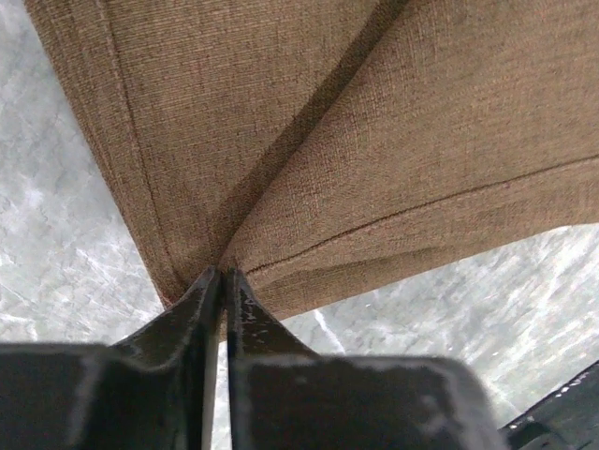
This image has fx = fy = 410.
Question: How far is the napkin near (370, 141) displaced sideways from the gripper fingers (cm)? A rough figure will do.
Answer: My estimate is 5 centimetres right.

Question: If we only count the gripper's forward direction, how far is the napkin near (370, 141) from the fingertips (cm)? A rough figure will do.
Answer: 3 centimetres or so.

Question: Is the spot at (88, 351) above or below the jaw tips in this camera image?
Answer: The spot at (88, 351) appears below the jaw tips in the camera image.

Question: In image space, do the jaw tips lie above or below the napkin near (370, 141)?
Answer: The jaw tips appear below the napkin near (370, 141) in the camera image.

